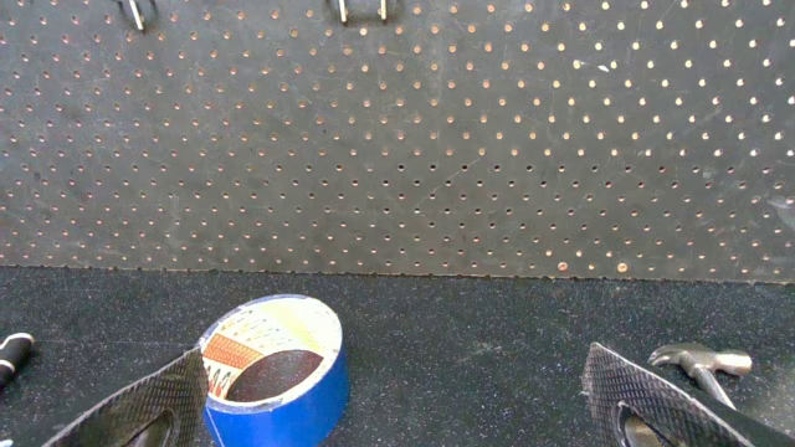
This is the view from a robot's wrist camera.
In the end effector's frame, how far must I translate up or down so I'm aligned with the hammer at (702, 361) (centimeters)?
It's 12.8 centimeters down.
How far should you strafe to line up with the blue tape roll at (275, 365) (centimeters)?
About 8.9 centimeters left, I think.
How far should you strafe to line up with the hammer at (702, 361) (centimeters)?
About 19.8 centimeters right, I think.
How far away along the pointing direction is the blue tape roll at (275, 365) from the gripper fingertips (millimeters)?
About 134 millimeters, forward only.
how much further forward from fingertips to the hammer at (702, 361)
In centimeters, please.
12.1 centimeters more.
